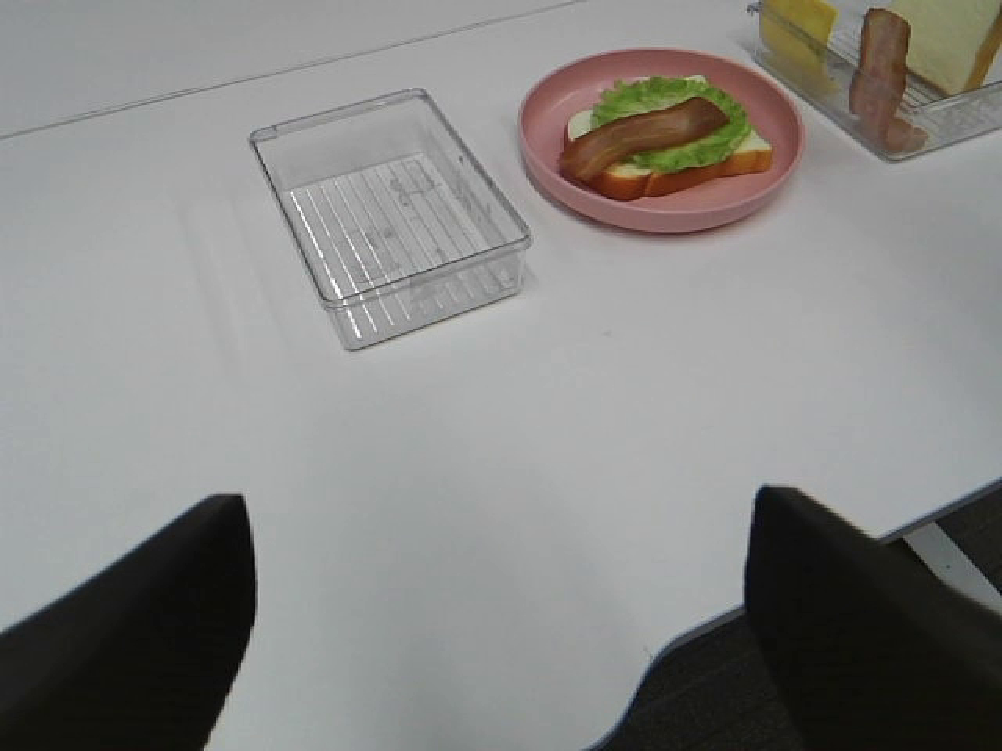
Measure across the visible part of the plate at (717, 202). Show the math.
Real size ≈ 20.4 cm
Edges: (520, 140), (802, 140)
Size in pixels = 802 - 520 = 282 px
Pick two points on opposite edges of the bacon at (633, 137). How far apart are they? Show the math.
Real size ≈ 12.2 cm
Edges: (561, 166), (714, 106)
Size in pixels = √((714 - 561)² + (166 - 106)²) = 164 px
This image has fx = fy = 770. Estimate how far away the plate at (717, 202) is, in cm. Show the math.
Depth = focal length · real size / size in pixels = 770 · 20.4 / 282 = 55.7 cm
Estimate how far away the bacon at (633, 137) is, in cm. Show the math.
Depth = focal length · real size / size in pixels = 770 · 12.2 / 164 = 57.3 cm
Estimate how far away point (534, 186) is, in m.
0.58
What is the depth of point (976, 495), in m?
0.41
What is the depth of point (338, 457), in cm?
42.5
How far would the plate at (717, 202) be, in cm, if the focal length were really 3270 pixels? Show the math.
Depth = focal length · real size / size in pixels = 3270 · 20.4 / 282 = 236.6 cm
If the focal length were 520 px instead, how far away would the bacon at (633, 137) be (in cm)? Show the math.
Depth = focal length · real size / size in pixels = 520 · 12.2 / 164 = 38.7 cm
